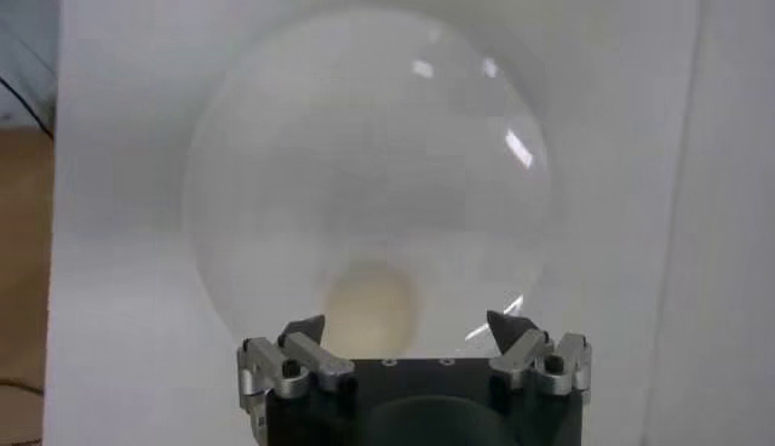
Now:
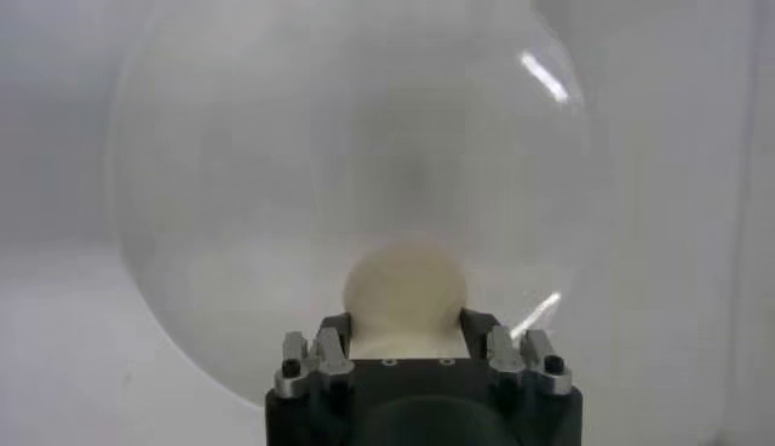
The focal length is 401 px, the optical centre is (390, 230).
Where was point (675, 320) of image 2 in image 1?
[607, 342]
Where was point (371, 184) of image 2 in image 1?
[378, 210]
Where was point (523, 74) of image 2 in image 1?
[501, 139]
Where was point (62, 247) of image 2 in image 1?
[140, 234]
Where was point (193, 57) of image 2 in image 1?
[259, 103]
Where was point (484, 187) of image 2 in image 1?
[464, 221]
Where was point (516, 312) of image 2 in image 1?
[480, 320]
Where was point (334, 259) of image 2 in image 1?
[344, 265]
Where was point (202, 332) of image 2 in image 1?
[237, 311]
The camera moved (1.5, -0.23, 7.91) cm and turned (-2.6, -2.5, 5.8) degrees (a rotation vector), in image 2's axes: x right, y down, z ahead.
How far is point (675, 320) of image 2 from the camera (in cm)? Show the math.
In image 1: (607, 342)
Lens distortion: small
With the camera's turn undone = (607, 342) rotated by (2.6, 2.5, -5.8) degrees = (637, 302)
Shift in x = 637 - 675 = -38 px
Pixels from centre = 637 - 390 = 247 px
Depth = (focal length × move right - pixels from centre × move ahead) / shift = (401 × 1.5 - 247 × 7.91) / (-38) = (601.5 - 1953.77) / (-38) = -1352.27 / (-38) = 35.6 cm
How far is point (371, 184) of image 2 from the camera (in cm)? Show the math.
In image 1: (378, 210)
Lens distortion: small
With the camera's turn undone = (378, 210) rotated by (2.6, 2.5, -5.8) degrees = (393, 192)
Shift in x = 393 - 371 = 22 px
Pixels from centre = 393 - 390 = 3 px
Depth = (focal length × move right - pixels from centre × move ahead) / shift = (401 × 1.5 - 3 × 7.91) / 22 = (601.5 - 23.73) / 22 = 577.77 / 22 = 26.3 cm
